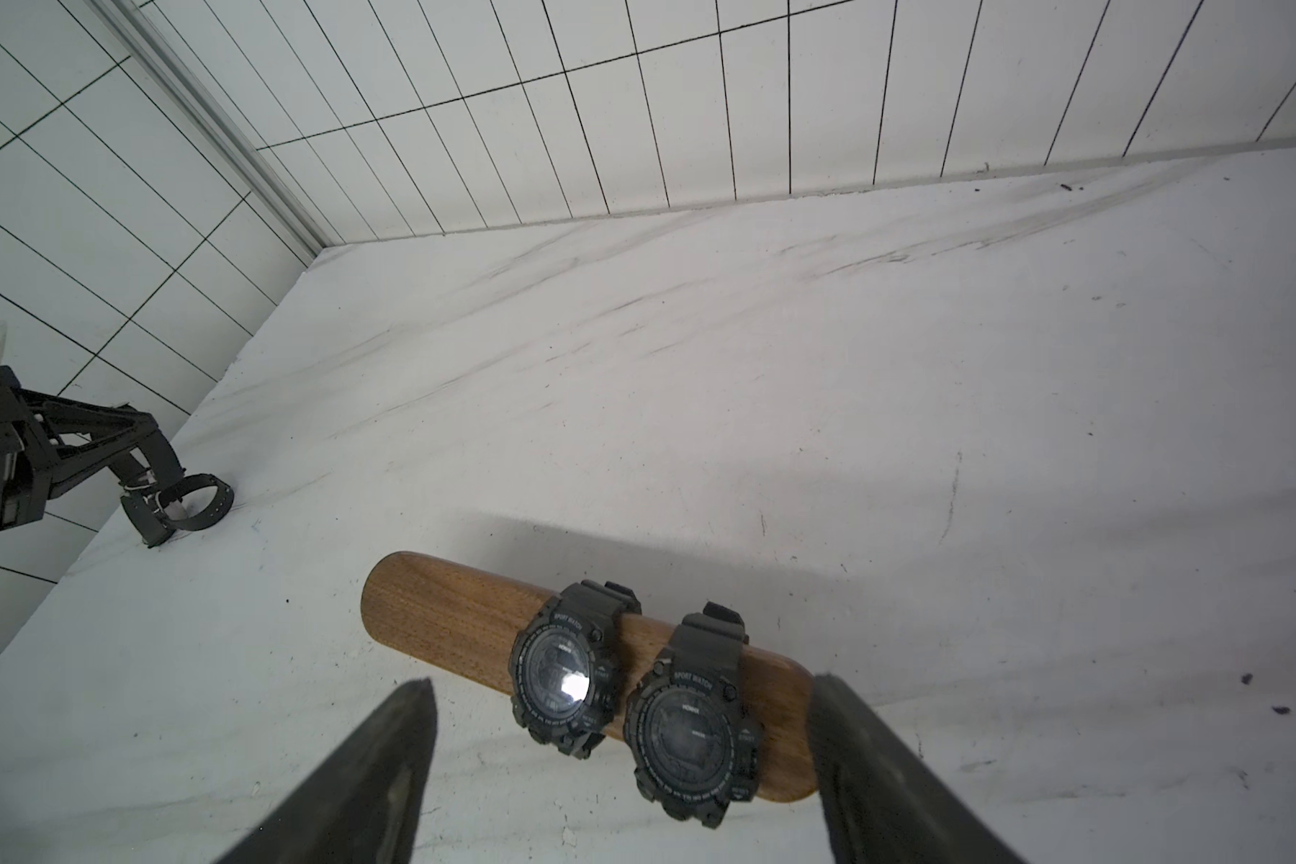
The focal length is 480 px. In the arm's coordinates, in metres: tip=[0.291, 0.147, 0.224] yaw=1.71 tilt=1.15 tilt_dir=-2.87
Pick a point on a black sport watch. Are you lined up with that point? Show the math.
Black sport watch: pixel (567, 674)
Where the gripper would land if lowered vertically: (704, 772)
Offset right in the image ≈ -0.057 m
Offset up in the image ≈ 0.034 m
Image right, in the arm's axes = (cos(yaw), sin(yaw)) = (cos(1.71), sin(1.71)) = (-0.139, 0.990)
Image up, in the arm's axes = (-sin(yaw), cos(yaw)) = (-0.990, -0.139)
Move = offset right · image right + offset up · image up = -0.057 · (-0.139, 0.990) + 0.034 · (-0.990, -0.139) = (-0.026, -0.061) m
New position = tip + move = (0.291, 0.147) + (-0.026, -0.061) = (0.265, 0.086) m
Distance to move = √((-0.026)² + (-0.061)²) = 0.066 m
Lined up (within 0.02 m)? 0.066 ≥ 0.02, so no
